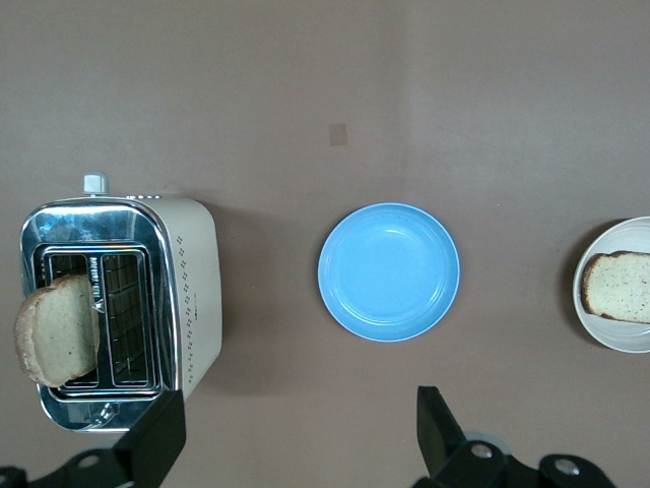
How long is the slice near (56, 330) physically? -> Approx. 10.2 cm.
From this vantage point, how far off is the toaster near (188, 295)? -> Approx. 43.3 cm.
